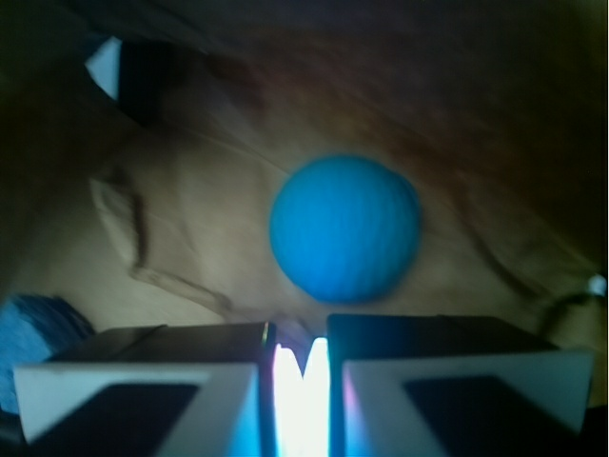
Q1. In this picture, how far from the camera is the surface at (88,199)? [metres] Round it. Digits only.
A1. 0.11

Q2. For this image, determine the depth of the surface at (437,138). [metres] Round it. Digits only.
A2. 0.09

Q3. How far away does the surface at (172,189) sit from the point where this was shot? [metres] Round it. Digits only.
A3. 0.10

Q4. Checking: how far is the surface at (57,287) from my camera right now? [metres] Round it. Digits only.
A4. 0.10

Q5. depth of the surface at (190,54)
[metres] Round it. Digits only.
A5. 0.10

